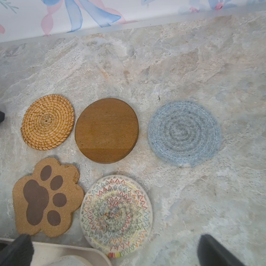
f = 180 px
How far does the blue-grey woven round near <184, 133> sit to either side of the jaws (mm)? Close to 110 millimetres right.
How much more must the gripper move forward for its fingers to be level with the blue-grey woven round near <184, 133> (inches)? 7.4 inches more.
